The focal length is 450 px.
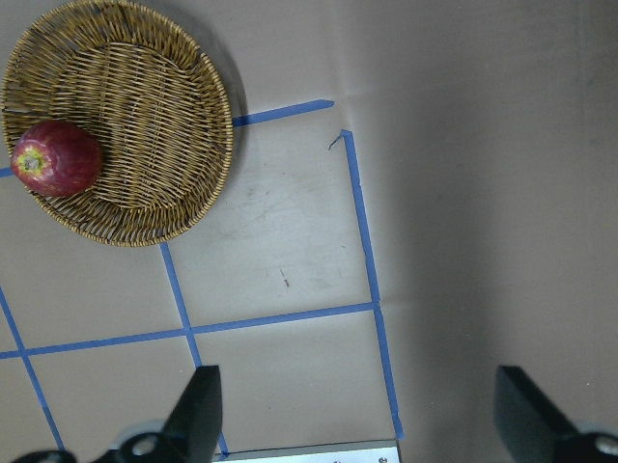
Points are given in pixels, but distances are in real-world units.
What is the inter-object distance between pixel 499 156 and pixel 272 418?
42.4cm

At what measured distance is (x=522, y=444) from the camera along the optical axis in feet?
0.383

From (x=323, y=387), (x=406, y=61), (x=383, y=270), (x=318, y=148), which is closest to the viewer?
(x=406, y=61)

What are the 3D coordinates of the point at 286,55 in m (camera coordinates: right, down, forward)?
(-0.032, -0.179, 0.459)

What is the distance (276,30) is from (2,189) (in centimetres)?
37.3

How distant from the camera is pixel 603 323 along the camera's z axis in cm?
51.1

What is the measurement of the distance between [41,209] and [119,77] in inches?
7.52

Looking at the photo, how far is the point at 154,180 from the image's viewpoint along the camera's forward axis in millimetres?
502

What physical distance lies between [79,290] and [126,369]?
4.73 inches

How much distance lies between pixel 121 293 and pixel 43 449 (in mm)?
289

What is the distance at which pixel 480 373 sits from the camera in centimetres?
54.4

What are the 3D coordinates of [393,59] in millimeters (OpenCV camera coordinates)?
(76, -172, 450)

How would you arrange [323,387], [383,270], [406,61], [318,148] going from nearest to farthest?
[406,61] < [318,148] < [383,270] < [323,387]

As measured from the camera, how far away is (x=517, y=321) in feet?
1.706

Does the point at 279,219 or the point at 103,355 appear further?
the point at 103,355

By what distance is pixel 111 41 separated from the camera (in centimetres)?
46.4

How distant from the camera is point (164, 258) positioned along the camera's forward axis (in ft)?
1.764

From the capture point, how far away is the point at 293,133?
48.1cm

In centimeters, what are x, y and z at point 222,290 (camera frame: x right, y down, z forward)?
(-11.4, 7.2, 54.3)

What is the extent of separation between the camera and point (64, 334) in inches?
22.95

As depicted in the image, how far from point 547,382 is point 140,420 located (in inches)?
20.71

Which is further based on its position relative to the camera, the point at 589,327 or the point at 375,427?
the point at 375,427

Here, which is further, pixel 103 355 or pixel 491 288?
pixel 103 355
